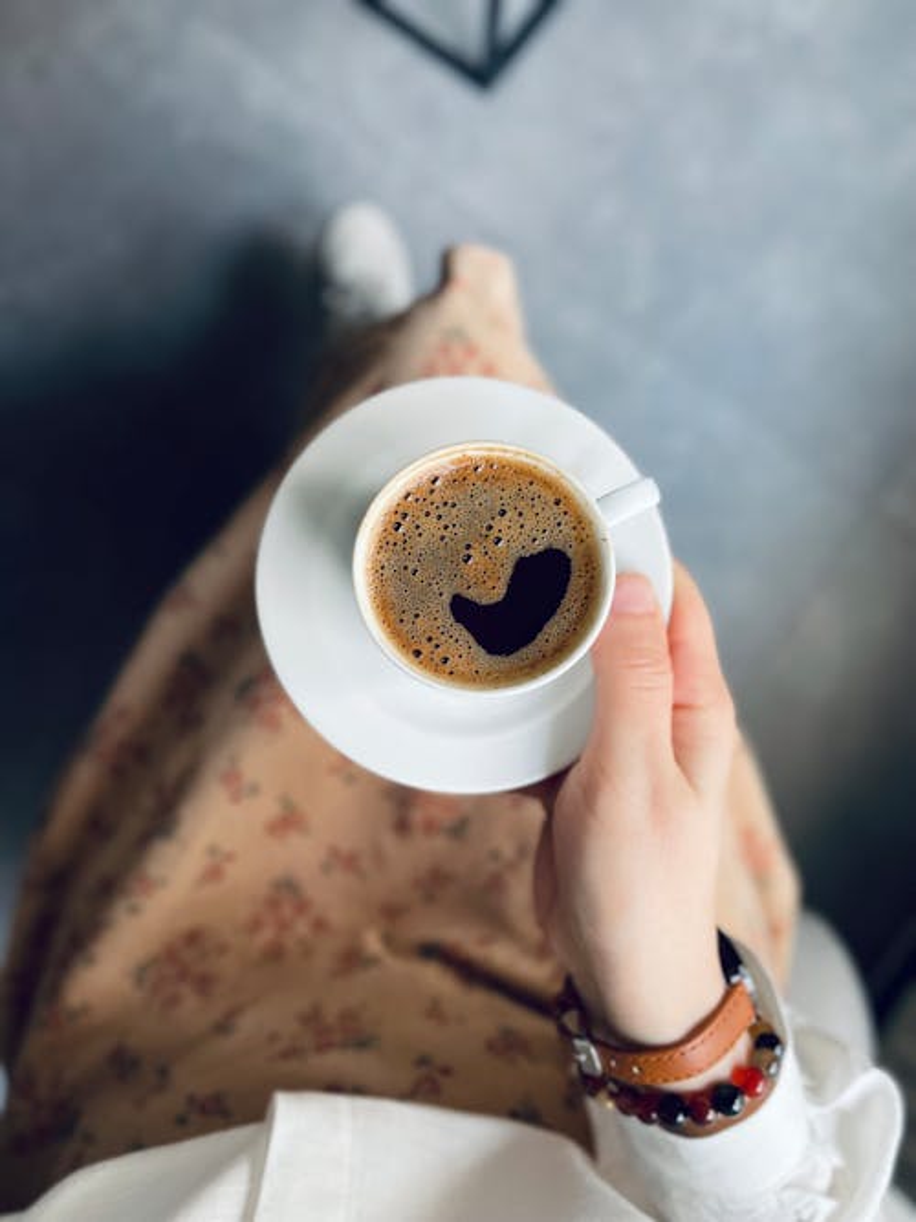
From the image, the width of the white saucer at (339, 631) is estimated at 128mm.
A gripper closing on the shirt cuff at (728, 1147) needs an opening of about 77mm.
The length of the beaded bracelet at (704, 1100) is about 59mm.
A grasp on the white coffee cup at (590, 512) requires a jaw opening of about 75mm.
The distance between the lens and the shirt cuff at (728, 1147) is 487mm.
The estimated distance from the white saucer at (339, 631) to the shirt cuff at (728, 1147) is 198mm.
